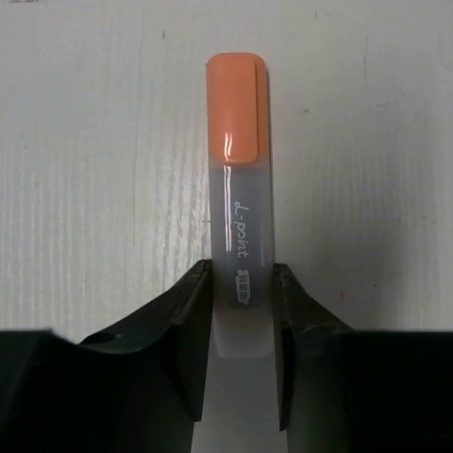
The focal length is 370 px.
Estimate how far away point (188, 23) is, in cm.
15.1
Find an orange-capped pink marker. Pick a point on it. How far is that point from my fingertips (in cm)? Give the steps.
Where the fingertips would meet: at (243, 271), depth ~ 14.9 cm
Orange-capped pink marker: at (238, 85), depth ~ 13.8 cm
Ahead = object depth - fingertip depth = 13.8 - 14.9 = -1.1 cm
Right of the fingertips ~ -0.2 cm
Down from the fingertips ~ -7.1 cm
Straight-line distance = sqrt(ahead**2 + right**2 + down**2) = sqrt((-1.1)**2 + (-0.2)**2 + (-7.1)**2) = 7.2 cm
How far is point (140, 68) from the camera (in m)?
0.151
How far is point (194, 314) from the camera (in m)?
0.099
